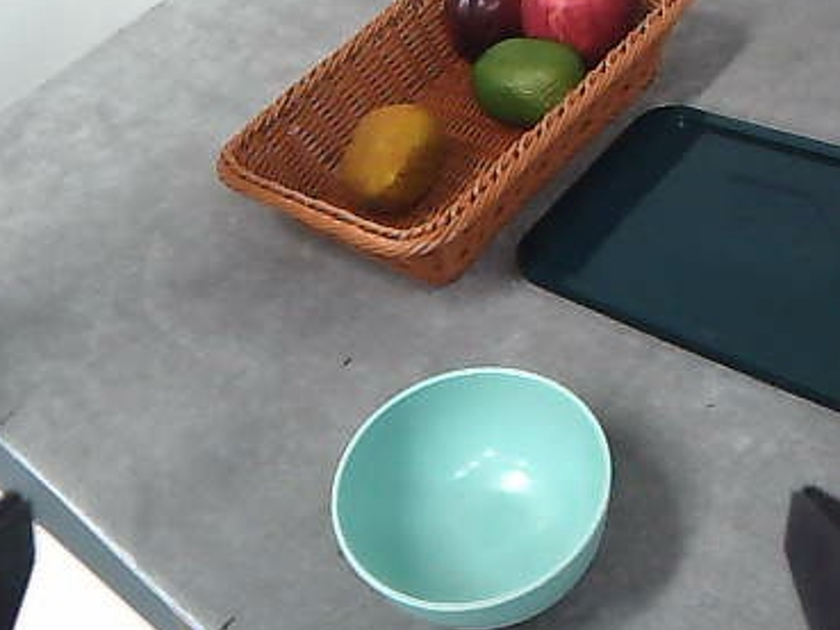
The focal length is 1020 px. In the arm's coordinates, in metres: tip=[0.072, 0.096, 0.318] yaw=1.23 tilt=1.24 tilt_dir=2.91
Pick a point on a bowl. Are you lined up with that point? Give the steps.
Bowl: at (470, 494)
Going straight down, the gripper lands: below the picture
Error right in the picture ≈ -0.060 m
Error up in the picture ≈ 0.222 m
Picture right, in the arm's axes = (cos(yaw), sin(yaw)) = (cos(1.23), sin(1.23)) = (0.334, 0.942)
Picture up, in the arm's axes = (-sin(yaw), cos(yaw)) = (-0.942, 0.334)
Move = error right × picture right + error up × picture up = -0.060 × (0.334, 0.942) + 0.222 × (-0.942, 0.334) = (-0.229, 0.018) m
Goal = tip + move = (0.072, 0.096) + (-0.229, 0.018) = (-0.157, 0.114) m
Distance to move = √((-0.229)² + 0.018²) = 0.230 m
Lined up (within 0.02 m)? 0.230 ≥ 0.02, so no
